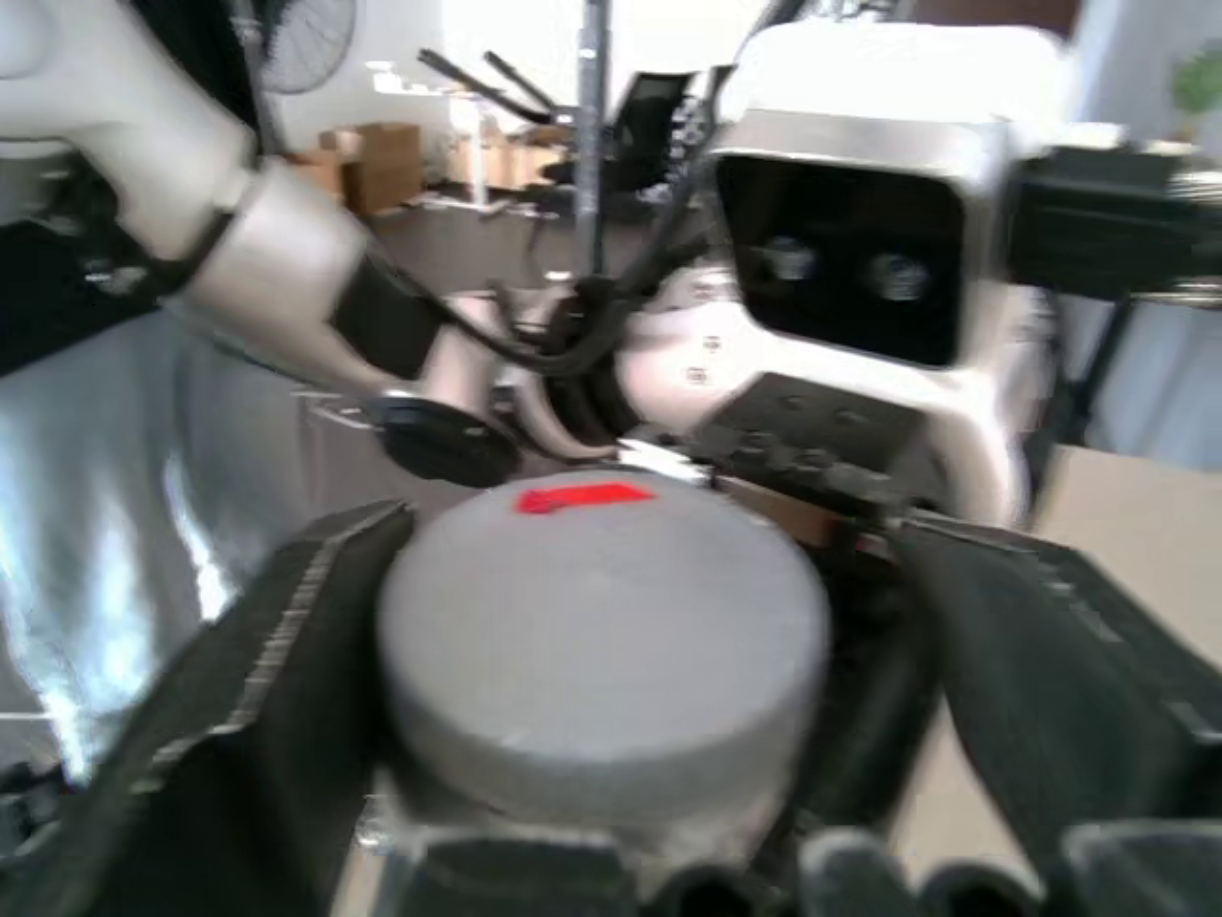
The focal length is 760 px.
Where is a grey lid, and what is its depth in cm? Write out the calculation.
Location: (596, 663)
Endpoints: (380, 648), (825, 648)
Size in pixels = 825 - 380 = 445 px
Actual size ≈ 4.7 cm
Distance from the camera = focal length * actual size / size in pixels = 760 * 4.7 / 445 = 8.0 cm
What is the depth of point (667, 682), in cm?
7.3
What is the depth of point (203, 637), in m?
0.07
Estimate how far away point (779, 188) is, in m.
0.11
